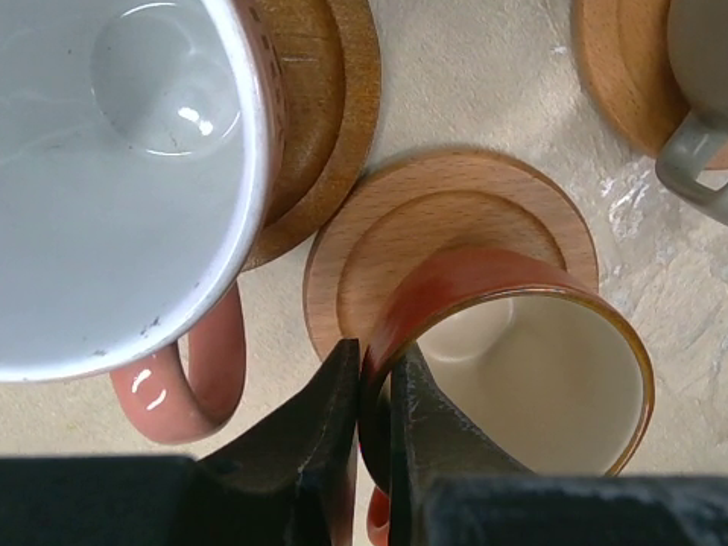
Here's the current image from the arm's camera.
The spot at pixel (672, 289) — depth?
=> Around 0.184 metres.
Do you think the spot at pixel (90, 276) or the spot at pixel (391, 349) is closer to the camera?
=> The spot at pixel (90, 276).
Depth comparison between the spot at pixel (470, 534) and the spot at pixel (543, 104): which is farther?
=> The spot at pixel (543, 104).
